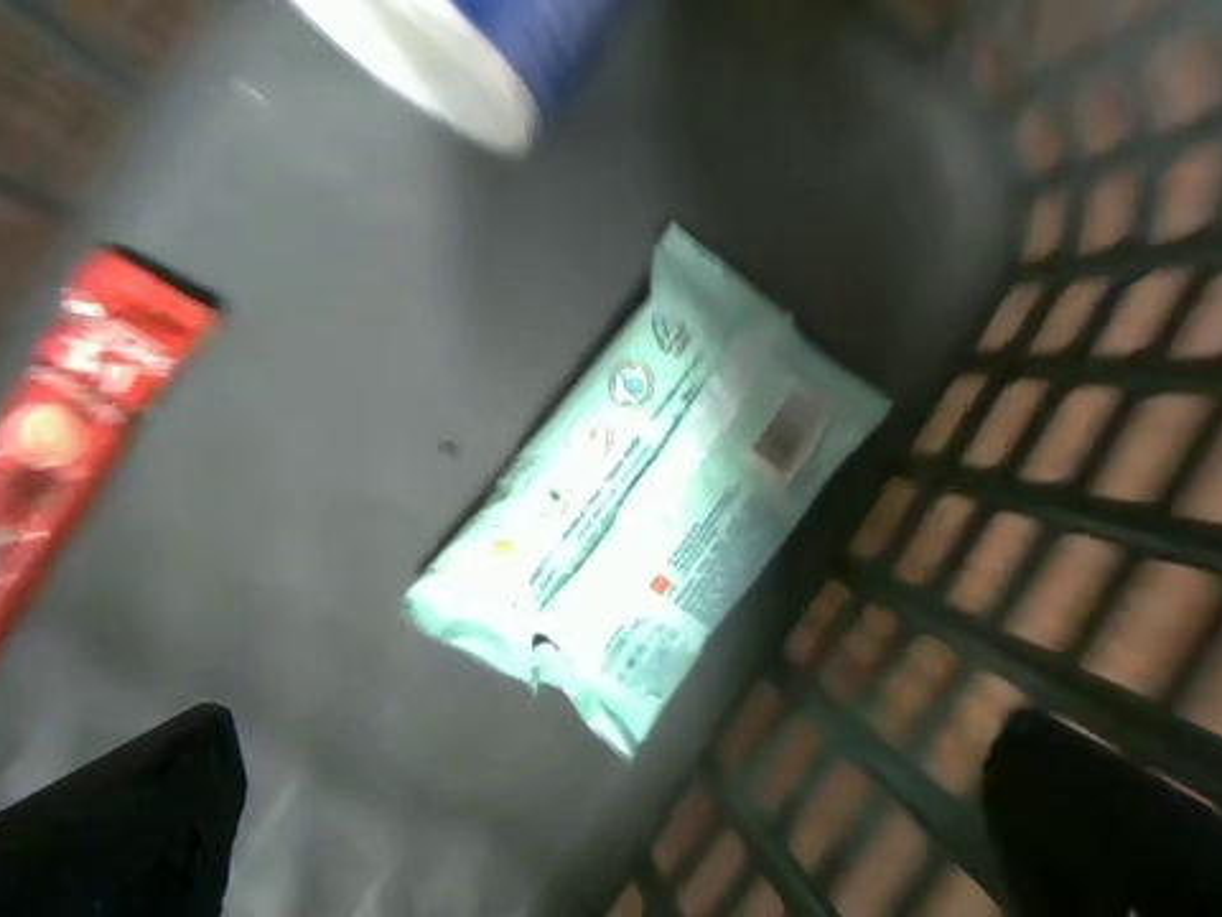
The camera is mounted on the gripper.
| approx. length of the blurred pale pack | 13.9 cm |
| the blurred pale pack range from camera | 23.8 cm |
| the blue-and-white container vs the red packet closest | the blue-and-white container |
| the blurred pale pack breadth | 8.0 cm |
